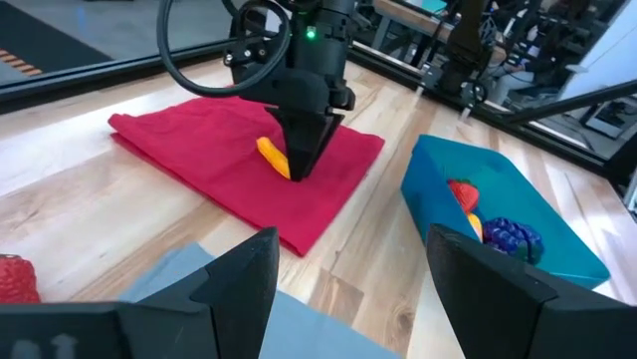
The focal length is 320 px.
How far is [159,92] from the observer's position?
40.0cm

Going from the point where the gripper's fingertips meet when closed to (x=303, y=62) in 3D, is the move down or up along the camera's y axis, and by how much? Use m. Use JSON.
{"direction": "up", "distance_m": 0.124}

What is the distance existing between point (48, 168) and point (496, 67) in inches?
28.19

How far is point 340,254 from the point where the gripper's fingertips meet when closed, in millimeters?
186

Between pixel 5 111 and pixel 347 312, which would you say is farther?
pixel 5 111

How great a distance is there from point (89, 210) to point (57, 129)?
0.113m

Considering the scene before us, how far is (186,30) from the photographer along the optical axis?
2.755 metres

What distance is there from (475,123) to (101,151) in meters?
0.657

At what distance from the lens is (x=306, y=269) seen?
0.869 ft

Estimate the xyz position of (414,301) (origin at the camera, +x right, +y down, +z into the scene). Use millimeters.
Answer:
(79, 101, 274)

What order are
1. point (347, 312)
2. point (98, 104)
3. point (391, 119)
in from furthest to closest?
1. point (391, 119)
2. point (98, 104)
3. point (347, 312)

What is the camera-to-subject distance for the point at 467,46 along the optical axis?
62.6 cm

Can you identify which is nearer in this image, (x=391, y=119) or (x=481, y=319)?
(x=481, y=319)

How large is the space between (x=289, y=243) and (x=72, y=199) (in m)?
0.174

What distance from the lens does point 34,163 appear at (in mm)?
265

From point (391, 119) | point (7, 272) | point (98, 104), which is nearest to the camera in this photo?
point (7, 272)

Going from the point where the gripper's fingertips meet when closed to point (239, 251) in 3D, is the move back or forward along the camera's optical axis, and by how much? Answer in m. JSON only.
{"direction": "back", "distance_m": 0.025}

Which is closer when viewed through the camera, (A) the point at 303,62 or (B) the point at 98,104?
(A) the point at 303,62

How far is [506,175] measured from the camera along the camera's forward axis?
38.8 centimetres

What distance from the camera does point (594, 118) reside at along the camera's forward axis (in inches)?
163.03

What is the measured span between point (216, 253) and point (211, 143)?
0.139 meters

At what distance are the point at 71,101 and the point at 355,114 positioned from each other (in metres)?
0.373

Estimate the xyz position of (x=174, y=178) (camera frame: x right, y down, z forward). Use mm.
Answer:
(-137, -4, 299)

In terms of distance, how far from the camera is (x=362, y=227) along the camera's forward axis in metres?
0.327

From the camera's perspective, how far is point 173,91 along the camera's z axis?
1.355 feet

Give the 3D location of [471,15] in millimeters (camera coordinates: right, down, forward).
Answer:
(269, -301, 576)

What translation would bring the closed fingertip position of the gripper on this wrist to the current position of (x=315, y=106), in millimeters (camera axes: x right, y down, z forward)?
(-15, -75, 127)
